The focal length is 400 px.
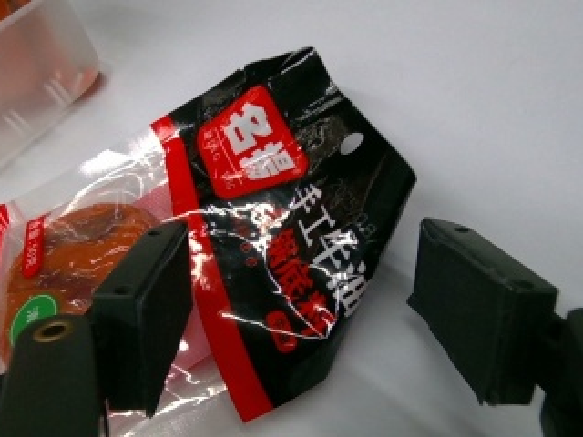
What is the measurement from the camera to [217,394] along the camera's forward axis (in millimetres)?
109

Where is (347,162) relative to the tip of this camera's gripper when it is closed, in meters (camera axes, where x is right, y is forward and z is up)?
(0.013, 0.004, 0.023)

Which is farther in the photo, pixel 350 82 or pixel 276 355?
pixel 350 82

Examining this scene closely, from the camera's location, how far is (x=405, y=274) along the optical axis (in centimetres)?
11.7

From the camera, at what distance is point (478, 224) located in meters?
0.121

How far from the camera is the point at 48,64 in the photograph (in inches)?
7.29

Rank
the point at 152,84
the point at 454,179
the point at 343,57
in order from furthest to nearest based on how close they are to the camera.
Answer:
the point at 152,84 → the point at 343,57 → the point at 454,179

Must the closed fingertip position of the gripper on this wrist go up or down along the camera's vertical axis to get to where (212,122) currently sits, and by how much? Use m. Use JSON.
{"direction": "up", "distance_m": 0.042}

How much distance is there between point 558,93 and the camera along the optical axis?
141 millimetres

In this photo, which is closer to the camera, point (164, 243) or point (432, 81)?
point (164, 243)

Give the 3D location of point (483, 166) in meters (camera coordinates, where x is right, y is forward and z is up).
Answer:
(0.062, 0.132, 0.017)

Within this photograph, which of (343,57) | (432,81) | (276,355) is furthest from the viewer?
(343,57)

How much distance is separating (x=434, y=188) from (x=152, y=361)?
0.102 metres

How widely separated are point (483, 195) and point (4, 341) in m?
0.153

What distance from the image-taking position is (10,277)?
0.124 m

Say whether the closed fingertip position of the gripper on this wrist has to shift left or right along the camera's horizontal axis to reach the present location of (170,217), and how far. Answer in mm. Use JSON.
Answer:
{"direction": "left", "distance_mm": 41}

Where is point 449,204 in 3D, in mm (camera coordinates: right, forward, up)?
(49, 127, 4)

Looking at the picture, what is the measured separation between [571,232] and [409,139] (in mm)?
57

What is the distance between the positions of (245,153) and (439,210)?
0.066m

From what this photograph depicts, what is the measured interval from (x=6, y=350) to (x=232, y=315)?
71 millimetres

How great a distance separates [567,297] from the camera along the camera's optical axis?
0.104 m

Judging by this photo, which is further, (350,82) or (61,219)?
(350,82)

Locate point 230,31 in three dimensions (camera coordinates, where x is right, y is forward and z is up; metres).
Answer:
(-0.034, 0.216, 0.103)

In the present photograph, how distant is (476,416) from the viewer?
0.094 metres

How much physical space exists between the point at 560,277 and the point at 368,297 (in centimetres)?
5.0

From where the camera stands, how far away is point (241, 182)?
0.421 ft

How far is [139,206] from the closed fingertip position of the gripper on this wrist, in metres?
0.057
